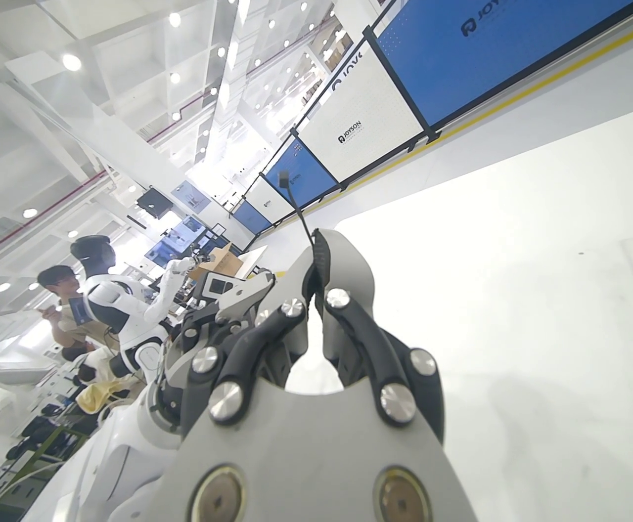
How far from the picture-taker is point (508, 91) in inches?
68.87

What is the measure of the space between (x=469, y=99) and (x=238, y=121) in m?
5.245

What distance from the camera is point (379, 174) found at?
256.1 centimetres

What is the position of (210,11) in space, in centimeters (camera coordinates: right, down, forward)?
(-202.0, -432.3, 398.7)

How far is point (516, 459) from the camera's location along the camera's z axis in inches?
6.31

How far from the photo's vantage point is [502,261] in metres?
0.268

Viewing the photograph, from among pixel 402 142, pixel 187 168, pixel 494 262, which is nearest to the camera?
pixel 494 262

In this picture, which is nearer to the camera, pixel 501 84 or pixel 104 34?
pixel 501 84

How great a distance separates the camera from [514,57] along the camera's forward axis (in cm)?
157.5

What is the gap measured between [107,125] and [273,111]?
337.3cm

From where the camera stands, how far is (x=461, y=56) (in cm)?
168.6

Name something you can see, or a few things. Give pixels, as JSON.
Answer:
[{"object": "black zip tie", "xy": [295, 204]}]

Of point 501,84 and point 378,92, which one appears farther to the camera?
point 378,92

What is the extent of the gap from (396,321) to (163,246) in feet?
16.240

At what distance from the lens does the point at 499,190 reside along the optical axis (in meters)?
0.341

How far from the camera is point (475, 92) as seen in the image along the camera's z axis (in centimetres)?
181.7

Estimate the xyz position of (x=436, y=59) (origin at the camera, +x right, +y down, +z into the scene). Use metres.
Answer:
(0.914, -1.502, 1.760)

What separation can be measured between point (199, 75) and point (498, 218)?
637.2 centimetres
